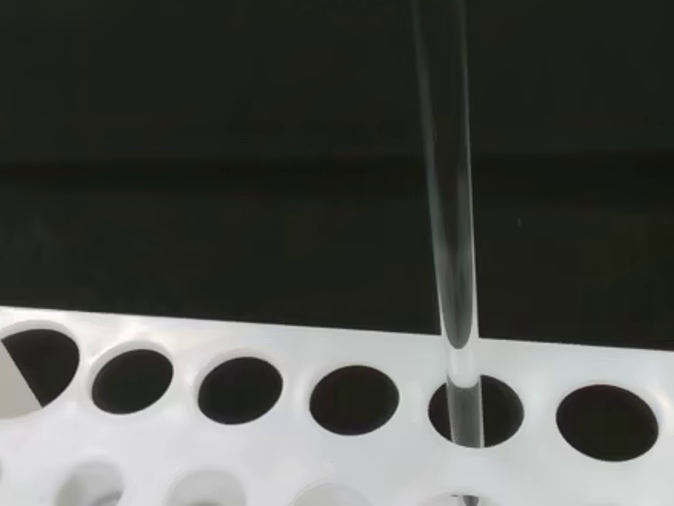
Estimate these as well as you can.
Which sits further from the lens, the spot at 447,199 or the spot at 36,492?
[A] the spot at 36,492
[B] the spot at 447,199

[B] the spot at 447,199

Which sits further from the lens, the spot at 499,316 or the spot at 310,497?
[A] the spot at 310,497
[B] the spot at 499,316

[B] the spot at 499,316

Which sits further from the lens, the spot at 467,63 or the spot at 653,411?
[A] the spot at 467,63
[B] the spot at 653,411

[A] the spot at 467,63

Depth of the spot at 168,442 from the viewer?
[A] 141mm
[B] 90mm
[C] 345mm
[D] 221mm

[D] 221mm

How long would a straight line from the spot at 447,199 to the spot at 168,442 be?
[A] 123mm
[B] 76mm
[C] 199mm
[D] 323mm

[C] 199mm

